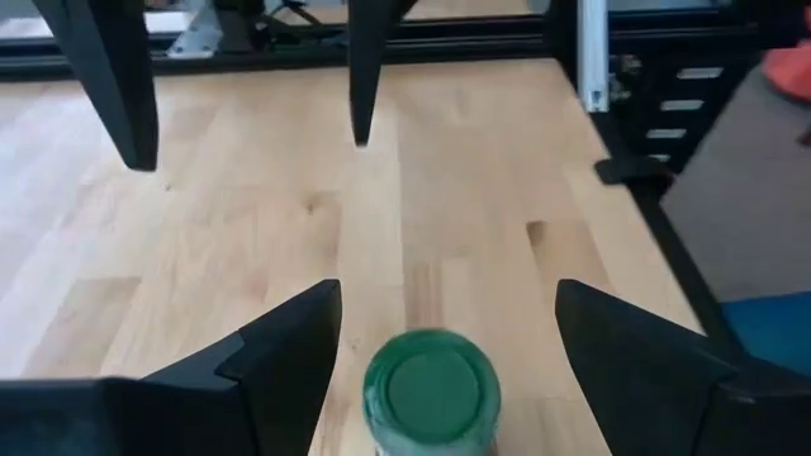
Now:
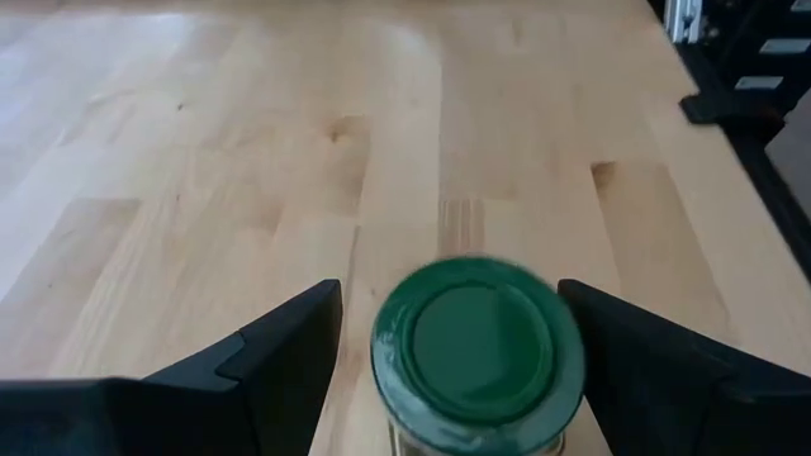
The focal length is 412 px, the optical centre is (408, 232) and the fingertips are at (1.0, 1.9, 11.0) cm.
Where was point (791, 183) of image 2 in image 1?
[681, 234]
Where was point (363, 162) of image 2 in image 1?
[336, 233]
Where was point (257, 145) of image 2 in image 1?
[242, 220]
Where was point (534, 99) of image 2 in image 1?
[477, 167]
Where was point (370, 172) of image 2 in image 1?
[343, 243]
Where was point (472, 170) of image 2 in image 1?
[429, 236]
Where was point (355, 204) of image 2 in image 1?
[332, 272]
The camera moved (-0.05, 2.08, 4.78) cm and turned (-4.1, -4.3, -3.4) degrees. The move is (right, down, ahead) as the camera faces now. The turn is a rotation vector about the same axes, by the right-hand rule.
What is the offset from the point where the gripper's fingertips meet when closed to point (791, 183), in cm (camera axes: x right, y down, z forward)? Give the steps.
Same point in image 1: (681, 234)
Lens distortion: small
Corrected for the turn = (681, 234) rotated by (4.1, 4.3, 3.4) degrees = (728, 222)
Parallax in x = 728 - 791 = -63 px
Pixels from centre = 728 - 408 = 320 px
Depth = (focal length * move right - pixels from centre * move ahead) / parallax = (412 * (-0.05) - 320 * 4.78) / (-63) = (-20.6 - 1529.6) / (-63) = -1550.2 / (-63) = 24.6 cm
Right of the camera ~ 23.2 cm
Down from the camera ~ -3.0 cm
From the fingertips = (right, down, depth) - fingertips = (23.2, -3.0, 24.6) - (1.0, 1.9, 11.0) = (22.2, -4.9, 13.6) cm
Would the fingertips close on that exact spot? no
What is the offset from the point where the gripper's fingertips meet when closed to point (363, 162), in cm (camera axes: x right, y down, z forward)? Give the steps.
Same point in image 1: (336, 233)
Lens distortion: small
Corrected for the turn = (336, 233) rotated by (4.1, 4.3, 3.4) degrees = (368, 200)
Parallax in y = 200 - 162 = 38 px
Pixels from centre = 200 - 232 = -32 px
Depth = (focal length * move down - pixels from centre * move ahead) / parallax = (412 * 2.08 - (-32) * 4.78) / 38 = (856.96 - (-152.96)) / 38 = 1009.92 / 38 = 26.6 cm
Right of the camera = (x - centre x) * depth / focal length = (363 - 408) * 26.6 / 412 = -2.9 cm
Down from the camera = (y - centre y) * depth / focal length = (162 - 232) * 26.6 / 412 = -4.5 cm
From the fingertips = (right, down, depth) - fingertips = (-2.9, -4.5, 26.6) - (1.0, 1.9, 11.0) = (-3.9, -6.4, 15.6) cm
Would the fingertips close on that exact spot? no
